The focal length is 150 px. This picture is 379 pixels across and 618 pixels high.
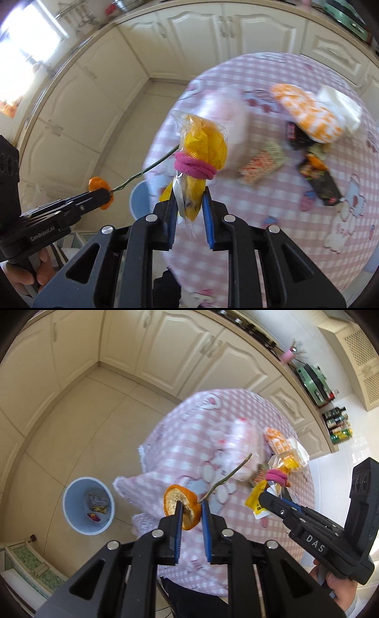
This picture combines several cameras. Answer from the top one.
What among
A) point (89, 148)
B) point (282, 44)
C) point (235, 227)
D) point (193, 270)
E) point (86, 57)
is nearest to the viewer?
point (235, 227)

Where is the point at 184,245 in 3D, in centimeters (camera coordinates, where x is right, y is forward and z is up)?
(-0.7, 16.9, -12.3)

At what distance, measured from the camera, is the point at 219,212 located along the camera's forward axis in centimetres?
8.6

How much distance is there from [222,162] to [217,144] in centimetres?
1.5

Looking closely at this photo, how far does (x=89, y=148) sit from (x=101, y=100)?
386 mm

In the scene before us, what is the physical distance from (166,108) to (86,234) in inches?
45.78

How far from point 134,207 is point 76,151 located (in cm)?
64.4

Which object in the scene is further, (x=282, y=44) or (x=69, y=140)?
(x=69, y=140)

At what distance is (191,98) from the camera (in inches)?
9.76

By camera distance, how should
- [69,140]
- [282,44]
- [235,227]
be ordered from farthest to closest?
[69,140] → [282,44] → [235,227]

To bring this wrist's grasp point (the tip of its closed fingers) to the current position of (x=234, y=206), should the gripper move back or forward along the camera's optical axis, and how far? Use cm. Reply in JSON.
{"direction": "forward", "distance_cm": 4.4}

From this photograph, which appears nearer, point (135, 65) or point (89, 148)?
point (89, 148)

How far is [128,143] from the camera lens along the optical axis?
1.152 metres

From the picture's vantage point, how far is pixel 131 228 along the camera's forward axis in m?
0.066

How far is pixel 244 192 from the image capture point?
0.176 metres

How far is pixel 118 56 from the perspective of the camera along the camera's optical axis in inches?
33.42

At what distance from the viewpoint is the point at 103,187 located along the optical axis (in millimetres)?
146

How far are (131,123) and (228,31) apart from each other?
3.450 feet

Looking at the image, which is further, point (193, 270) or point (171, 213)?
point (193, 270)

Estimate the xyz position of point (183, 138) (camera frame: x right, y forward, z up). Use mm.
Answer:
(-4, 109, 11)

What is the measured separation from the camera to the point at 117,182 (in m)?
1.055

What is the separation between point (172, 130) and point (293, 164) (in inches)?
7.64

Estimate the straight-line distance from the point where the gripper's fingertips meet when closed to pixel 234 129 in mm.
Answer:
92

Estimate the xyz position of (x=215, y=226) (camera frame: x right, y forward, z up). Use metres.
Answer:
(0.015, 0.073, -0.040)

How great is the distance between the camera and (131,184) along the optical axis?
1.012 meters

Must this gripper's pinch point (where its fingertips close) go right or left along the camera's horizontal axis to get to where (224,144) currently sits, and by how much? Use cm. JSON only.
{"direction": "right", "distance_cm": 2.6}

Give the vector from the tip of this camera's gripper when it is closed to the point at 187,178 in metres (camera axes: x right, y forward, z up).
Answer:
(-0.002, -0.025, 0.019)
